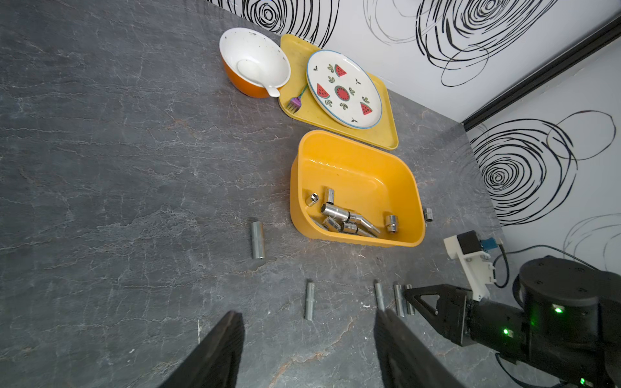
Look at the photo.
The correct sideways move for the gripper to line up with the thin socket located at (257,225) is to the left.
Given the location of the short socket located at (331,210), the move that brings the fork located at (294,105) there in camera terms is 6.5 centimeters to the right, 18.9 centimeters down and 6.9 centimeters back.
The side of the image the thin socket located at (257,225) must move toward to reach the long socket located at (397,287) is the right.
